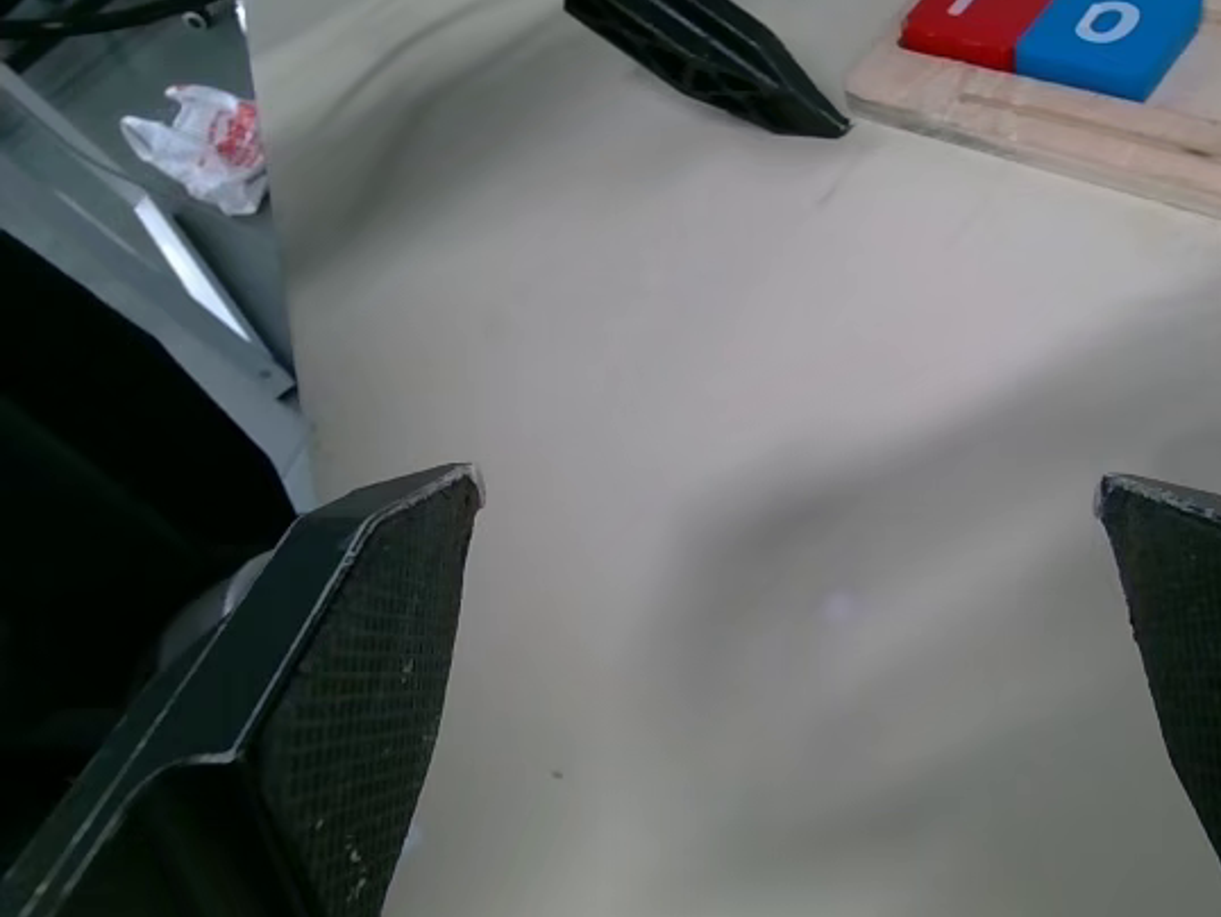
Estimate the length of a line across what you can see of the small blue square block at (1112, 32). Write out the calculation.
Actual span ≈ 3.2 cm
Edges: (1040, 16), (1184, 49)
Span in pixels = √((1184 - 1040)² + (49 - 16)²) = 148 px
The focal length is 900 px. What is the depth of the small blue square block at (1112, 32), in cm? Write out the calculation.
Depth = focal length · actual span / span in pixels = 900 · 3.2 / 148 = 19.5 cm
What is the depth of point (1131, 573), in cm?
9.7
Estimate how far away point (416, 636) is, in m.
0.081
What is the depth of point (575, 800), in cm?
15.0
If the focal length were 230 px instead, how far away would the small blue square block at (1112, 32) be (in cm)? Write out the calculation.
Depth = focal length · actual span / span in pixels = 230 · 3.2 / 148 = 5.0 cm
